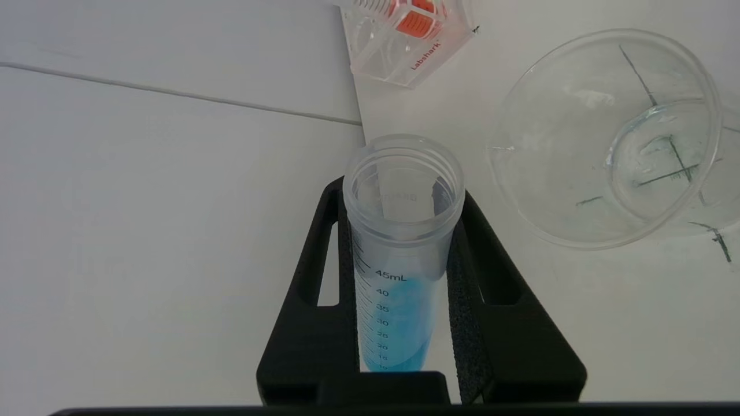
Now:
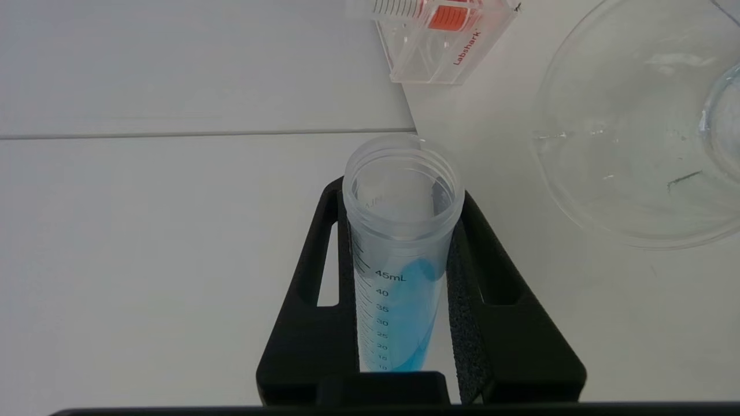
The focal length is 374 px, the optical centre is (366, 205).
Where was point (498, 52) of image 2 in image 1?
[452, 66]
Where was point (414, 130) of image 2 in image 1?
[360, 124]
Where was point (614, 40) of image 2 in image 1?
[552, 76]
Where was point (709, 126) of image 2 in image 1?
[613, 162]
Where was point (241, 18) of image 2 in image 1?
out of view
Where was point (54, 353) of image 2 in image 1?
out of view
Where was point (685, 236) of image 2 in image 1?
[582, 248]
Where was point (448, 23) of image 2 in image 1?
[414, 29]
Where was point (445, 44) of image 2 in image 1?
[407, 47]
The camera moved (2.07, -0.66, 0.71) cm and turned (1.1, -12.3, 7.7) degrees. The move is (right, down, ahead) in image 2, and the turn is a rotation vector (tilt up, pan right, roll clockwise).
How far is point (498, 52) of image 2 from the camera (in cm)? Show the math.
Same point in image 1: (452, 66)
Lens distortion: small
Corrected for the turn = (452, 66) rotated by (-1.1, 12.3, -7.7) degrees = (520, 48)
Disparity in x = 520 − 498 = 22 px
Pixels from centre = 520 − 366 = 154 px
Depth = (focal length × move right − pixels from centre × move ahead) / disparity = (374 × 2.07 − 154 × 0.71) / 22 = (774.18 − 109.34) / 22 = 664.84 / 22 = 30.2 cm
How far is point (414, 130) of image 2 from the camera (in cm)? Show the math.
Same point in image 1: (360, 124)
Lens distortion: small
Corrected for the turn = (360, 124) rotated by (-1.1, 12.3, -7.7) degrees = (430, 126)
Disparity in x = 430 − 414 = 16 px
Pixels from centre = 430 − 366 = 64 px
Depth = (focal length × move right − pixels from centre × move ahead) / disparity = (374 × 2.07 − 64 × 0.71) / 16 = (774.18 − 45.44) / 16 = 728.74 / 16 = 45.5 cm
